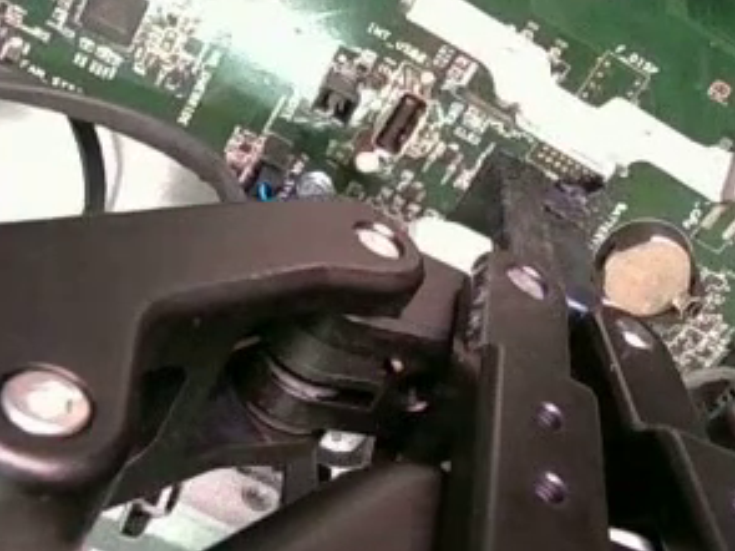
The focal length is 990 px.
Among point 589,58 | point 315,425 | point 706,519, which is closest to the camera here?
point 706,519

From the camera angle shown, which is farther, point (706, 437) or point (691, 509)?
point (706, 437)

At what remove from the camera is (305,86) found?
0.662 ft

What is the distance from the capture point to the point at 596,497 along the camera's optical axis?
0.277 feet

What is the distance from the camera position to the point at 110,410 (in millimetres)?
73

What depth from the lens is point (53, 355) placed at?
0.075 meters

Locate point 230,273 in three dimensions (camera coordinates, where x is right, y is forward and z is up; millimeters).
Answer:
(-13, 95, 0)

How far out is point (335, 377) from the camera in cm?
11.0

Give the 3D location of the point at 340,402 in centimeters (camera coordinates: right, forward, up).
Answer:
(-0.3, 11.0, -1.4)

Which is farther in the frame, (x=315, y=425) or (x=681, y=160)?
(x=681, y=160)

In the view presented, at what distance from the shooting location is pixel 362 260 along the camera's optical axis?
0.109 meters

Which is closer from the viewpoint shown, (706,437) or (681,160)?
(706,437)

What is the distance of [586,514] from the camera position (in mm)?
81

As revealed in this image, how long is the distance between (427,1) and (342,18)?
0.67 inches

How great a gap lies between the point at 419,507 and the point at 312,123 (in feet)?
0.437

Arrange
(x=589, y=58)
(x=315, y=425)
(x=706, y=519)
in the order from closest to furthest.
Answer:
(x=706, y=519) < (x=315, y=425) < (x=589, y=58)

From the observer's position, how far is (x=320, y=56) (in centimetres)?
19.8

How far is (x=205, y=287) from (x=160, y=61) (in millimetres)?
122

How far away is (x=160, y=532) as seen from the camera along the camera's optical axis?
0.504 feet

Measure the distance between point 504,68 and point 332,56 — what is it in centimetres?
3.4

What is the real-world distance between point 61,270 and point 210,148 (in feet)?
0.423

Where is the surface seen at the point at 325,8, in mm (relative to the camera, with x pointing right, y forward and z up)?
(-8, 194, 52)

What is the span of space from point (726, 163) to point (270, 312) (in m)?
0.136
